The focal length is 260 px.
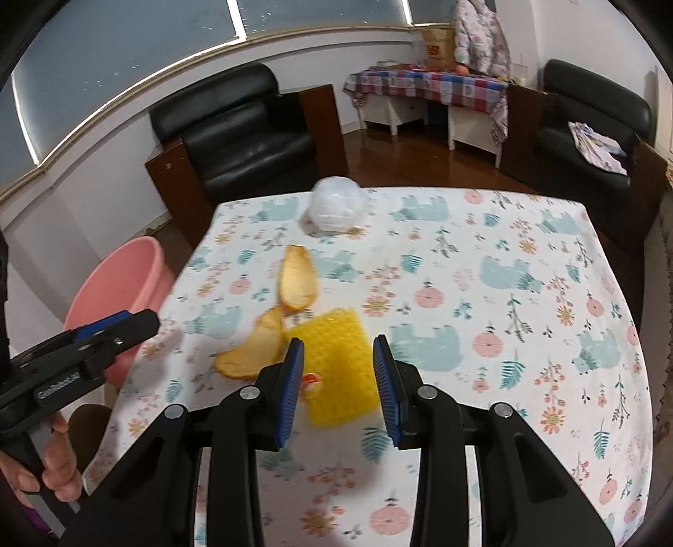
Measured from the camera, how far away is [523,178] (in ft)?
3.485

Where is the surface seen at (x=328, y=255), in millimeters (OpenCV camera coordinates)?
(-9, -22, 256)

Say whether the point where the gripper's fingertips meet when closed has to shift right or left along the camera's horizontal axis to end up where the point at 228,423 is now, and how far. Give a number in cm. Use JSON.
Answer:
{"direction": "left", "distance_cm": 3.3}

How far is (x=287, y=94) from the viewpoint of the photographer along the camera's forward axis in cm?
100.1

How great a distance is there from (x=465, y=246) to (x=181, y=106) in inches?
63.59

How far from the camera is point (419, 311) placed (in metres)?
0.196

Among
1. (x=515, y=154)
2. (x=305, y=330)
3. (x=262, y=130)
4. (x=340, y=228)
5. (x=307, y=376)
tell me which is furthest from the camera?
(x=262, y=130)

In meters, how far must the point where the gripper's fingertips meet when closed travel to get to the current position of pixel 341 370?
0.042

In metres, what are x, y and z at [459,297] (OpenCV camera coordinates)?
(0.100, 0.016, 0.195)

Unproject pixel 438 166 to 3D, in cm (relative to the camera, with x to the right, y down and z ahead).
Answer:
(58.5, -64.3, 132.9)

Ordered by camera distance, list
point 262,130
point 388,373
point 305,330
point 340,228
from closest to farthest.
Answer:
point 388,373 → point 305,330 → point 340,228 → point 262,130

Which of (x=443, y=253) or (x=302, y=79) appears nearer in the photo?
(x=443, y=253)

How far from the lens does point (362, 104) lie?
181.3cm

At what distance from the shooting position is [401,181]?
1267 millimetres

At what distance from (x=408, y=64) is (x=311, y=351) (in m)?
2.411

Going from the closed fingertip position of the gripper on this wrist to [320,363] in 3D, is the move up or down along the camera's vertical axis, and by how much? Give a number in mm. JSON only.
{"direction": "down", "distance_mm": 22}

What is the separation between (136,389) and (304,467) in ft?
0.594

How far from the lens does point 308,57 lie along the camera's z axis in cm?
137.4

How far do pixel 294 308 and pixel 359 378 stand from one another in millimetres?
79

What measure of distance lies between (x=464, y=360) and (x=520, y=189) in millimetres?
1375

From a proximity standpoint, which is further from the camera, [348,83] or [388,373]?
[348,83]

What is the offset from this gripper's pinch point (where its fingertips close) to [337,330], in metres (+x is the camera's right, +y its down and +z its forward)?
(-0.002, 0.002, 0.056)

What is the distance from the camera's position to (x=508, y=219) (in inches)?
9.41

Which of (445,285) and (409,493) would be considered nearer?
(409,493)

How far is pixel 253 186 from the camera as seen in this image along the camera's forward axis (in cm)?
105.1

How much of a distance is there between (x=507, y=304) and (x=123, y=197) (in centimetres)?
198.5

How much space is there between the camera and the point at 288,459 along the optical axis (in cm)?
13.6
